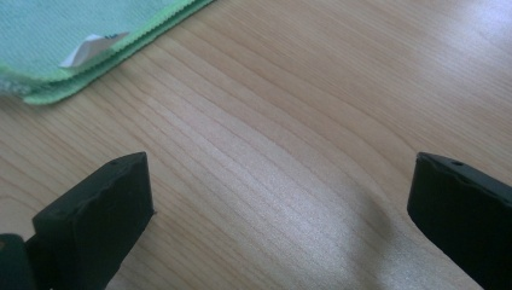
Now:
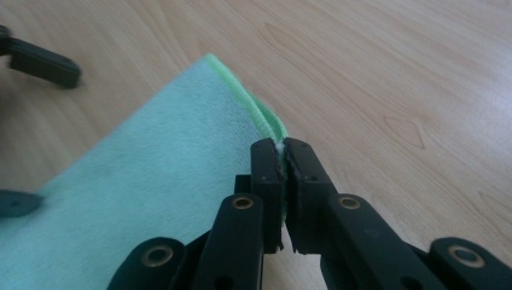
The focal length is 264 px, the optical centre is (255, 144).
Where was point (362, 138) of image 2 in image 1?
out of view
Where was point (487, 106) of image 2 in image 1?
out of view
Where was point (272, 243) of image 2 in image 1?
on the gripper
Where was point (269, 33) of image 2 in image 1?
out of view
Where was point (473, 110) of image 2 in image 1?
out of view
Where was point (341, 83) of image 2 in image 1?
out of view
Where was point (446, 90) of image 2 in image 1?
out of view
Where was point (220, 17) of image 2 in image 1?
out of view
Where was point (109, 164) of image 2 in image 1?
out of view
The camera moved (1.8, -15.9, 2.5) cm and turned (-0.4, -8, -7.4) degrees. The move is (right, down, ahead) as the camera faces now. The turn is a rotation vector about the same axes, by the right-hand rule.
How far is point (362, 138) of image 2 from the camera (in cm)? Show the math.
In image 1: out of view, so can't triangulate
Depth by eye: about 17.1 cm
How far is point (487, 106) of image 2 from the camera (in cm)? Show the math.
In image 1: out of view, so can't triangulate
Depth by eye: about 17.8 cm
